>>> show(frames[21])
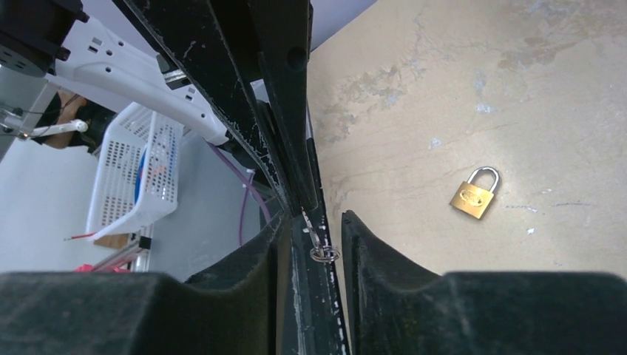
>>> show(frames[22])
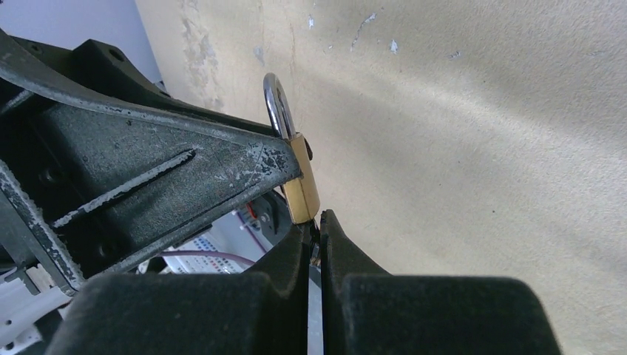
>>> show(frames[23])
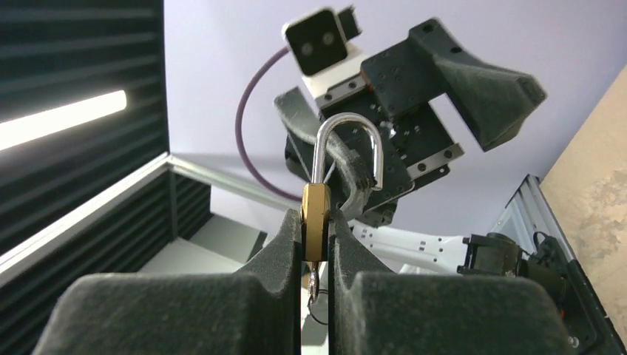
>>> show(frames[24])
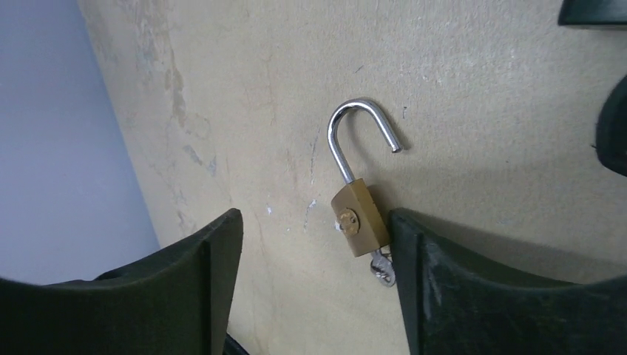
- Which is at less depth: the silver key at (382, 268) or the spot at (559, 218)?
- the spot at (559, 218)
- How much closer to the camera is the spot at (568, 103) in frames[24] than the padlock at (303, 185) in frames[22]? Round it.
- 1 in
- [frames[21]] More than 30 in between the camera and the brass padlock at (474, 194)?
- no
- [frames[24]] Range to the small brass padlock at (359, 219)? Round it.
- 6 in
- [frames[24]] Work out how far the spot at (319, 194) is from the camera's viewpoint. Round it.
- 7 in
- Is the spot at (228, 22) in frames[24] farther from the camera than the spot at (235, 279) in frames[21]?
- yes
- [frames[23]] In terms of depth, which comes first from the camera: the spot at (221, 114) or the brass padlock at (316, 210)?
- the brass padlock at (316, 210)
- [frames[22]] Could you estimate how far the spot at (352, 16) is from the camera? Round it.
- 8 in
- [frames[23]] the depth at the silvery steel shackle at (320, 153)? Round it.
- 6 in
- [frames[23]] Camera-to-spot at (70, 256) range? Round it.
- 91 in
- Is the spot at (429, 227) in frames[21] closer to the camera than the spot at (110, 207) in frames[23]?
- yes
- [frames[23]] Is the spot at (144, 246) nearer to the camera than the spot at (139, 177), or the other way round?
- the spot at (139, 177)
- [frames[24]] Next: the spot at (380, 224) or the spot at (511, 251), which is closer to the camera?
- the spot at (511, 251)
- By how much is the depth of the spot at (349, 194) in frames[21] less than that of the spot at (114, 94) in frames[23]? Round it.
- 60 in
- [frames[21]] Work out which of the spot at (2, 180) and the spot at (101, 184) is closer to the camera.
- the spot at (101, 184)
